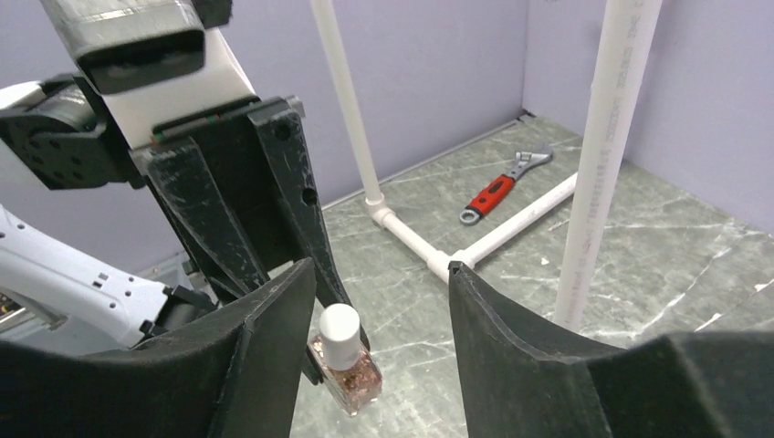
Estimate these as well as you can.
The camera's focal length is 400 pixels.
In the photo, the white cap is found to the left of the gripper.
